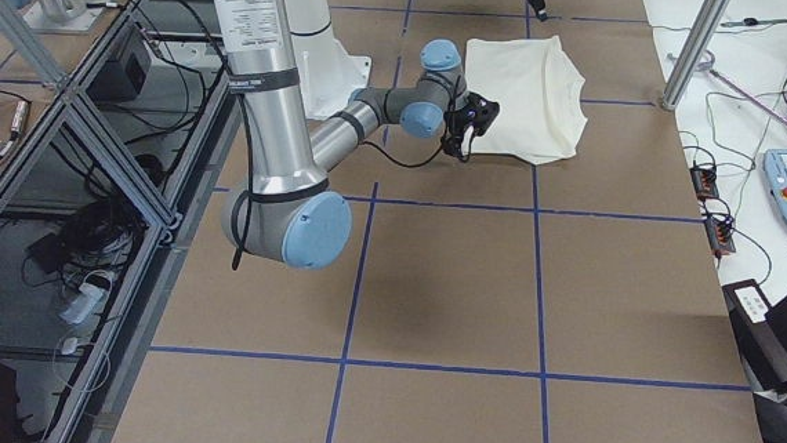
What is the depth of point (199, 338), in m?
1.052
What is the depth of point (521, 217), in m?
1.229
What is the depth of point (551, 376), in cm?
100.5
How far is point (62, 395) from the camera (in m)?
1.701
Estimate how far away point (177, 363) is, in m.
1.020
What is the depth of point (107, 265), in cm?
195.9
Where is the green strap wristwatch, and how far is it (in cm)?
(746, 21), 186.5 cm
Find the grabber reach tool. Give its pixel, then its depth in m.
(707, 64), 1.691 m
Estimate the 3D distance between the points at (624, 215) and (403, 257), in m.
0.542
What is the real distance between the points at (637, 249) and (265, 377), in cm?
85.2
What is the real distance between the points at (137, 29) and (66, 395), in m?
1.290
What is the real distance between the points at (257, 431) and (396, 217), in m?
0.541
